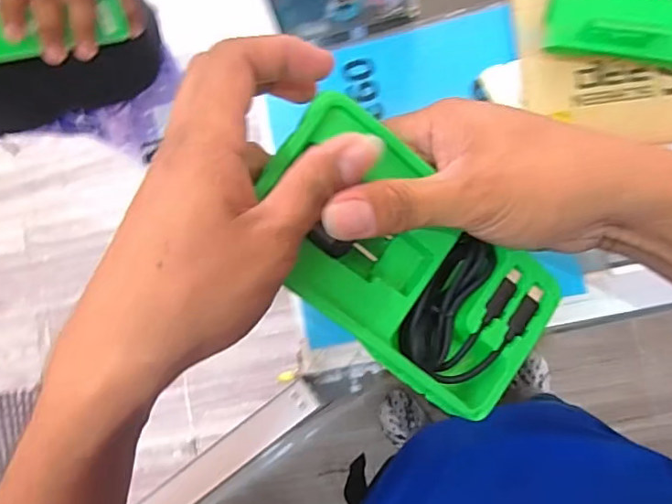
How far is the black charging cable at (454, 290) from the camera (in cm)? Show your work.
Opposite edges: (496, 250), (418, 367)
Actual size ≈ 7.2 cm
Apparent size = √((496 - 418)² + (367 - 250)²) = 141 px
Focal length ≈ 520 px
Distance from the camera = focal length × actual size / apparent size = 520 × 7.2 / 141 = 26.6 cm
